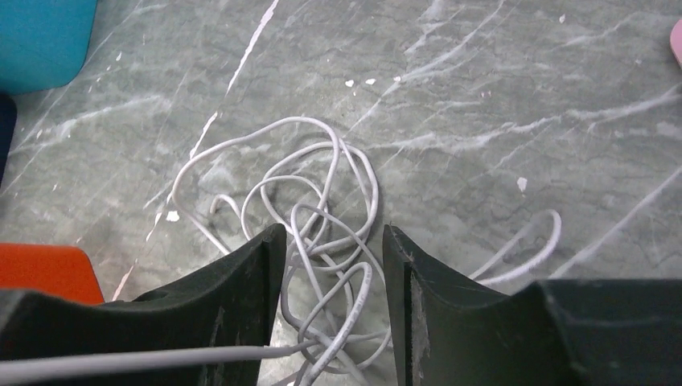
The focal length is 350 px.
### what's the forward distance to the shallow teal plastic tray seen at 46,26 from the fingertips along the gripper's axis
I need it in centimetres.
It's 15 centimetres.

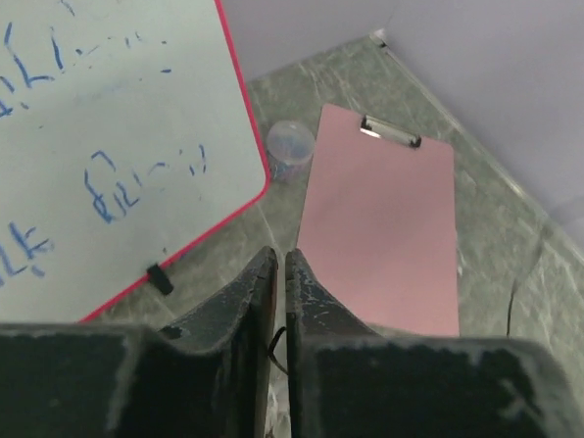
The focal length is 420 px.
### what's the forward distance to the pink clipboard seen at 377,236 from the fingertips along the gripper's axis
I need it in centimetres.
It's 23 centimetres.

